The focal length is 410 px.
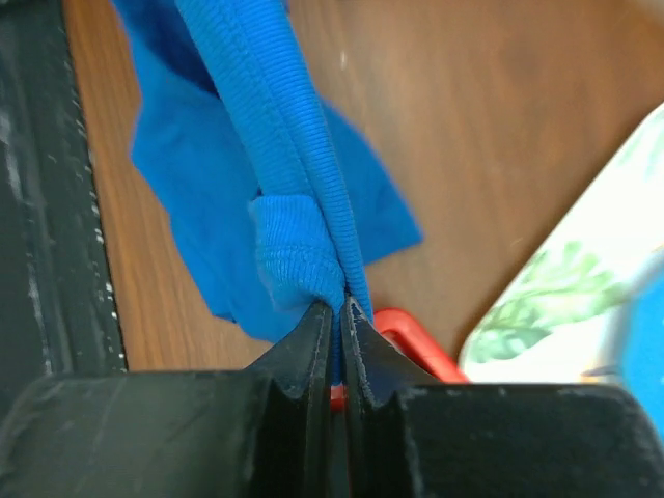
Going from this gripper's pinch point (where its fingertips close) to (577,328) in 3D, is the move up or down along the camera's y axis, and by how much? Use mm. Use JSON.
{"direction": "down", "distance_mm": 40}

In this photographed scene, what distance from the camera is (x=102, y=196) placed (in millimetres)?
342

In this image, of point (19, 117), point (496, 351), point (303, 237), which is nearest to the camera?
point (303, 237)

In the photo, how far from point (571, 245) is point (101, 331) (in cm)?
38.9

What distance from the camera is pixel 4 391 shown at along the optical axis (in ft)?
1.09

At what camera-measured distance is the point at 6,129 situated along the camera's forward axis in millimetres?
341

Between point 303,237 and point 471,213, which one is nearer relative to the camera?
point 303,237

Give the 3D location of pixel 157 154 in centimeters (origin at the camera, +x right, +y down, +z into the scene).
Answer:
(-14.1, -7.8, 31.1)

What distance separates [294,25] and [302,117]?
0.24 meters

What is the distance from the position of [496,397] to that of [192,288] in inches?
13.08

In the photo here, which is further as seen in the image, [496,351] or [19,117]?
[19,117]

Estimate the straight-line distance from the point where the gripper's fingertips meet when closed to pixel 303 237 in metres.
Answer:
0.03

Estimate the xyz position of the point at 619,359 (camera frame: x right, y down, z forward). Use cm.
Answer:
(21.6, 8.0, 31.1)

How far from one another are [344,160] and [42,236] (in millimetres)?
261

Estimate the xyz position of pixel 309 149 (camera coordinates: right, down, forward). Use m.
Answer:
(-0.011, -0.038, 0.149)

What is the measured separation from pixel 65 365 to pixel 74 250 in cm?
9.6

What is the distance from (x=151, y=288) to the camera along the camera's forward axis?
0.34 meters

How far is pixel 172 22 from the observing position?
0.995 ft

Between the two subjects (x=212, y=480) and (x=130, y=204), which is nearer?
(x=212, y=480)

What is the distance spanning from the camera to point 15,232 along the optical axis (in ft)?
1.11

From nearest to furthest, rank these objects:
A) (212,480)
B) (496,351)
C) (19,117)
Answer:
(212,480) < (496,351) < (19,117)

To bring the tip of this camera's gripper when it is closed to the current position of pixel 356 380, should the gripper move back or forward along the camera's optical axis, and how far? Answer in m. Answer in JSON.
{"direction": "back", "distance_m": 0.076}

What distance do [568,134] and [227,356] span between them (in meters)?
0.33

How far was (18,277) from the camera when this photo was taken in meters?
0.34

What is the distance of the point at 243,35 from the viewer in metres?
0.14

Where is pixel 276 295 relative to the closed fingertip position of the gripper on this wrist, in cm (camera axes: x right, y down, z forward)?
(-2.2, -0.3, 0.0)

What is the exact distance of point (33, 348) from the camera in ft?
1.10
